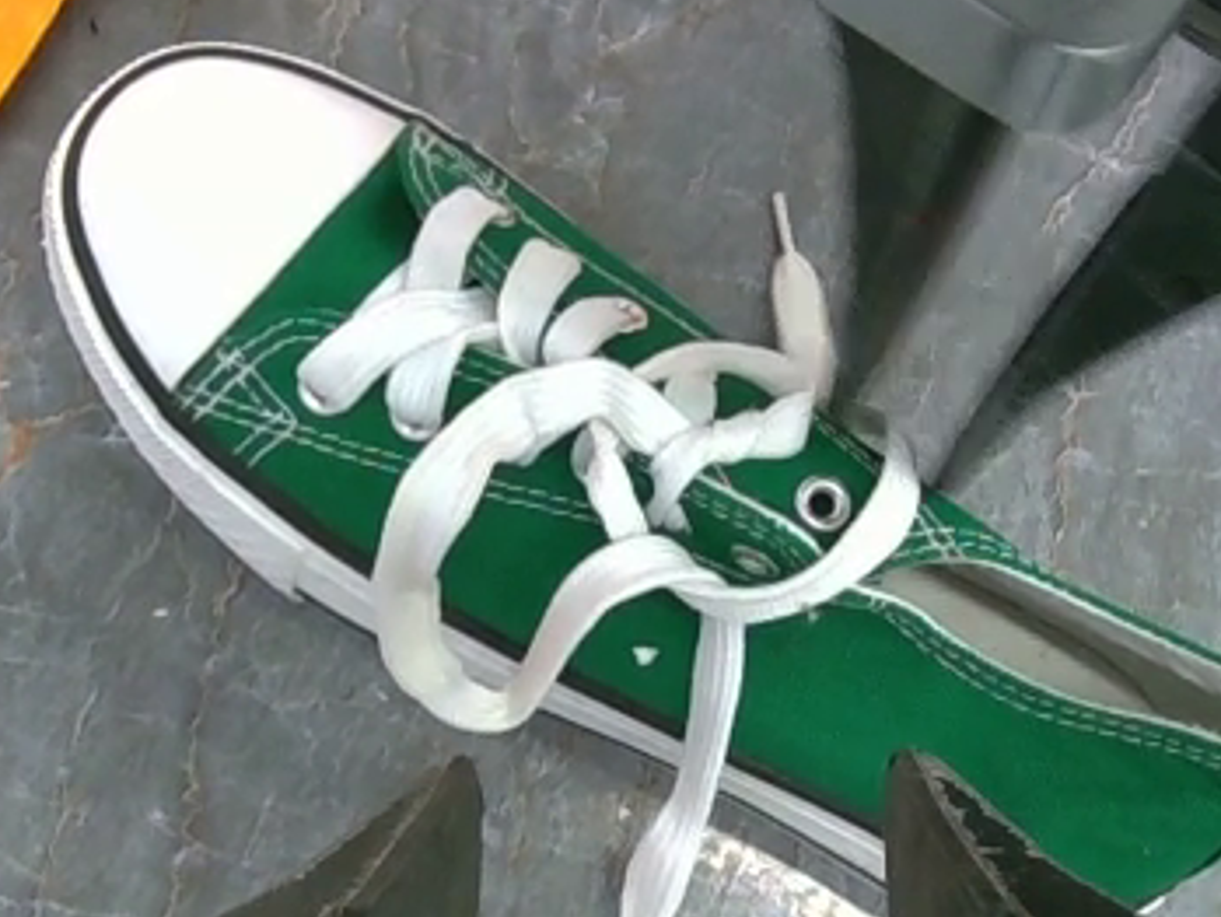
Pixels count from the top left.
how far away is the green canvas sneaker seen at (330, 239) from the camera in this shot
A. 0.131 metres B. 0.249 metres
B
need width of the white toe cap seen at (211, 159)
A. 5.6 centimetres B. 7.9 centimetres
A
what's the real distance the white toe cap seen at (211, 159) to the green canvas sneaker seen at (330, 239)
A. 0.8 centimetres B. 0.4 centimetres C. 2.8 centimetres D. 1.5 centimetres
C
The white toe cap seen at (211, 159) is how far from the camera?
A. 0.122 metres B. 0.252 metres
B
